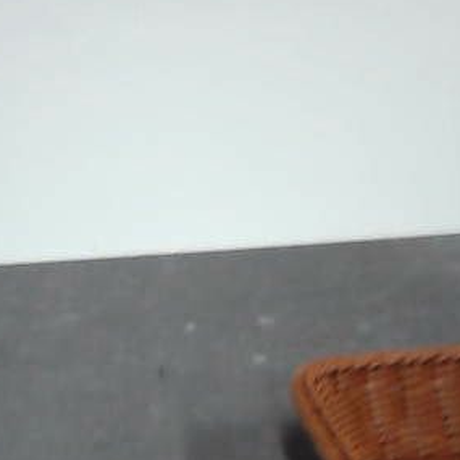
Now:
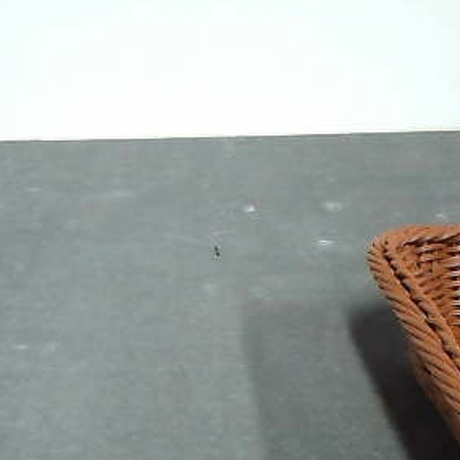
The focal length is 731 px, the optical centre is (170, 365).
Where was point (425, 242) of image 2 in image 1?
[340, 373]
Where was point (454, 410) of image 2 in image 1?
out of view
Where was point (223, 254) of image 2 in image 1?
[166, 375]
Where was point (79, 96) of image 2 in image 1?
[28, 224]
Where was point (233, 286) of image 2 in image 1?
[176, 408]
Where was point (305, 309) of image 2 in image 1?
[243, 428]
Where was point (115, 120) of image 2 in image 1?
[62, 244]
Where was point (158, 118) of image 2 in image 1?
[103, 241]
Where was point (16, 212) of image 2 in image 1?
out of view
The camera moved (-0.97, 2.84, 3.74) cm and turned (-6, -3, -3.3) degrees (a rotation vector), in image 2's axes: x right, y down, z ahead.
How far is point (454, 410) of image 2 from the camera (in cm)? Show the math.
Match in image 1: out of view, so can't triangulate
Depth by eye ≈ 25.3 cm
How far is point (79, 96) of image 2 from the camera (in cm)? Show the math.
Match in image 1: (28, 224)
Lens distortion: small
With the camera's turn undone = (28, 224) rotated by (6, 3, 3.3) degrees = (75, 137)
Parallax in y = 137 - 96 = 41 px
Pixels from centre = 137 - 365 = -228 px
Depth = (focal length · move down - pixels from centre · move ahead) / parallax = (731 · 2.84 - (-228) · 3.74) / 41 = (2076.04 - (-852.72)) / 41 = 2928.76 / 41 = 71.4 cm
